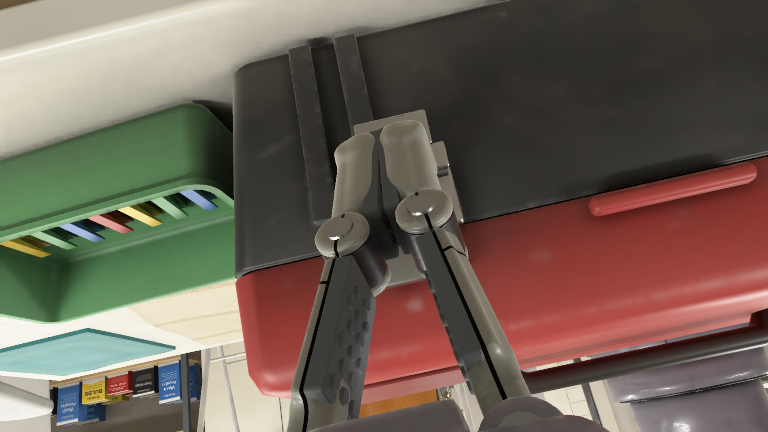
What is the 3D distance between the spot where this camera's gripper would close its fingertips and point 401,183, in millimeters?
17

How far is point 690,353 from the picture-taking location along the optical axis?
28.2 cm

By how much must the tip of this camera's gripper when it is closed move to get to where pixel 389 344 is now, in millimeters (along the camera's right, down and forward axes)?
(1, 62, 86)

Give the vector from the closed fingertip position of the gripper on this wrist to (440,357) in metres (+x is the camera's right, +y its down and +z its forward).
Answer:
(0.023, 0.068, 0.087)

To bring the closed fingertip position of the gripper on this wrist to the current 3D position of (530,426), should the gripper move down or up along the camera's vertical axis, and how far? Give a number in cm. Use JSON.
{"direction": "down", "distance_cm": 3.1}

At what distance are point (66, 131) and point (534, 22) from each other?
280mm

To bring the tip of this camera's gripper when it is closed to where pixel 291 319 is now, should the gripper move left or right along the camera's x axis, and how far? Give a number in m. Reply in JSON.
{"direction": "left", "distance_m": 0.041}

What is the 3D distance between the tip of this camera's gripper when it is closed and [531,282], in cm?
11.2

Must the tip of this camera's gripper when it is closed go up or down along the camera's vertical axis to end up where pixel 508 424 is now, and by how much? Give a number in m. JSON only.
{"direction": "down", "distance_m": 0.034}

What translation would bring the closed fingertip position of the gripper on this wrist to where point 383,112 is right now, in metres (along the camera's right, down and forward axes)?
(-0.001, -0.044, 0.128)

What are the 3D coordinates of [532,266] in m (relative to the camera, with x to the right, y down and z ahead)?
(0.063, 0.022, 0.218)

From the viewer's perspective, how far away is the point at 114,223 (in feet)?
1.315

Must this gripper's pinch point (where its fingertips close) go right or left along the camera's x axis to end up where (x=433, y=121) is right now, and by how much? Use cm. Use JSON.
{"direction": "right", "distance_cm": 2.3}

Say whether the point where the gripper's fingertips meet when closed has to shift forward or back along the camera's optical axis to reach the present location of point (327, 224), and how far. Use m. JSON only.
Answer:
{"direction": "back", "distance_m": 0.019}

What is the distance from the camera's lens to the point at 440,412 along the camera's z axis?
63 millimetres

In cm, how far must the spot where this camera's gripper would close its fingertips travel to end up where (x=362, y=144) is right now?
1.2

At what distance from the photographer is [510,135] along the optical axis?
24.3cm

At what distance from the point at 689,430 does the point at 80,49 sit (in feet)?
1.761

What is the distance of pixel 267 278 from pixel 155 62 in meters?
0.137

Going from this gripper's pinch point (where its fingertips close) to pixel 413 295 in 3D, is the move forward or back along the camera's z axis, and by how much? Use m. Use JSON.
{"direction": "forward", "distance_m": 0.091}
